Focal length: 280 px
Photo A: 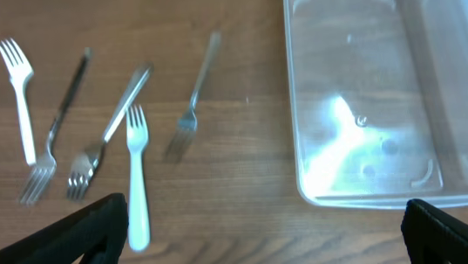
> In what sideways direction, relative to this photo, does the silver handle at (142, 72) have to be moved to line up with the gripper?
right
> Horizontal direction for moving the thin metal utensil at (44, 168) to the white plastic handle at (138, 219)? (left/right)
right
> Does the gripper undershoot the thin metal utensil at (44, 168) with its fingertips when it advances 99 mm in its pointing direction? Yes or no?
yes
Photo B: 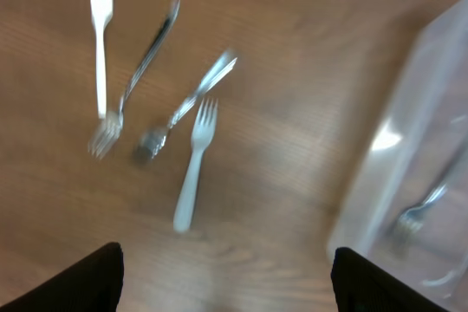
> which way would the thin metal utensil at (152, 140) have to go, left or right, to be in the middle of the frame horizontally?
right
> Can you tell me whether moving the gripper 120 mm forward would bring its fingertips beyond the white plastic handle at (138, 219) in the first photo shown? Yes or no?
no
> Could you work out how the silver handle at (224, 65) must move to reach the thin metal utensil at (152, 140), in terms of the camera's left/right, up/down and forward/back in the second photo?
left by 87 mm, then down by 88 mm, then forward by 8 mm
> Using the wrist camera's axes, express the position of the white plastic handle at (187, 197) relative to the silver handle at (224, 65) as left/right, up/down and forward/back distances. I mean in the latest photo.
left by 45 mm, then down by 160 mm, then forward by 11 mm
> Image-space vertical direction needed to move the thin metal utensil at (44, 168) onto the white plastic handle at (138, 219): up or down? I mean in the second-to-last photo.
down
